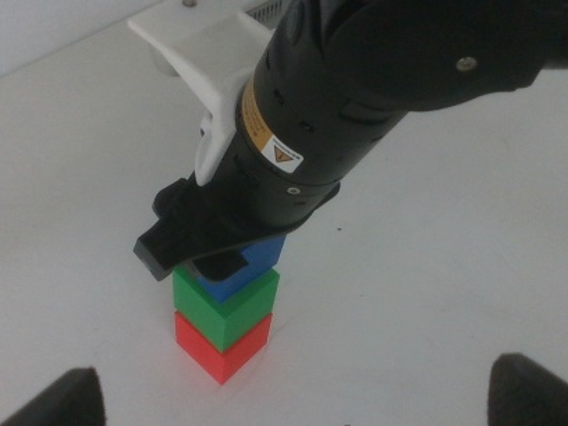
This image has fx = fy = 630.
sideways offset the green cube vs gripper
Left: 3.7 cm.

